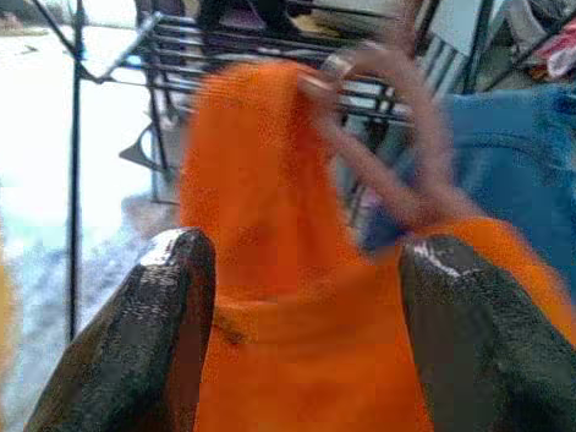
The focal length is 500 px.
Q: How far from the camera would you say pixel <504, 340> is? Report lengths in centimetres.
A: ~6.5 centimetres
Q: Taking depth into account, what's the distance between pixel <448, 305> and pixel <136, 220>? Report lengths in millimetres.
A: ~1159 millimetres
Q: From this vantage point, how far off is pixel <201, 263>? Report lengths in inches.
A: ~3.4 inches
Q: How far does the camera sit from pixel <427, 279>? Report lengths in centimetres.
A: ~8.6 centimetres
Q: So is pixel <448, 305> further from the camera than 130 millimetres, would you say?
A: no
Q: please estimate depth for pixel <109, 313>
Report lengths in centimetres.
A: ~6.5 centimetres
